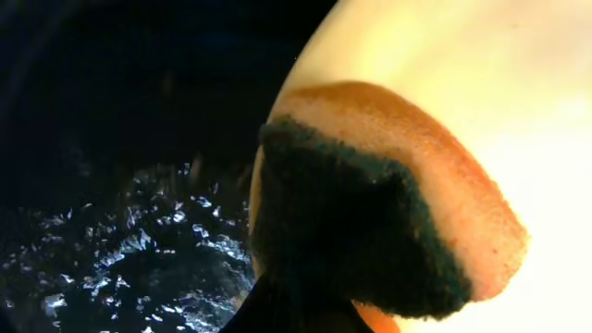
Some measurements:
Q1. how far apart the spot at pixel <36, 57> and the spot at pixel <382, 85>
(in m)
A1. ~0.19 m

Q2. closer one? the spot at pixel <36, 57> / the spot at pixel <499, 146>
A2. The spot at pixel <499, 146>

Q3. depth of the spot at pixel <217, 43>
(in m)
A3. ~0.20 m

